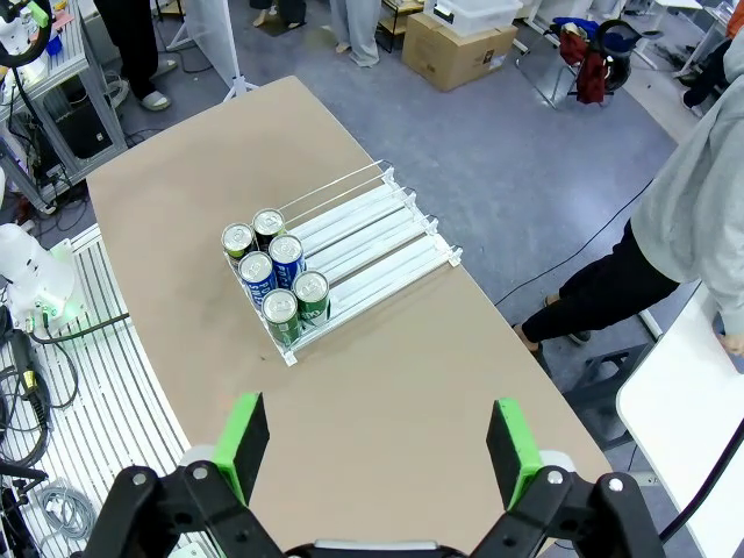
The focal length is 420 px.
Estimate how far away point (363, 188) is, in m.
0.855
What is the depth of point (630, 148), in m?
2.304
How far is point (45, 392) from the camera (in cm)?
73.5
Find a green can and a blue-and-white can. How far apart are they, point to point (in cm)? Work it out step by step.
Green can: at (310, 290), depth ≈ 60.3 cm
Blue-and-white can: at (285, 249), depth ≈ 62.6 cm
Gap across the image ≈ 7.5 cm
Depth gap = 62.6 - 60.3 = 2.3 cm
Distance = √(gap across the image² + depth gap²) = √(7.5² + 2.3²) = 7.8 cm
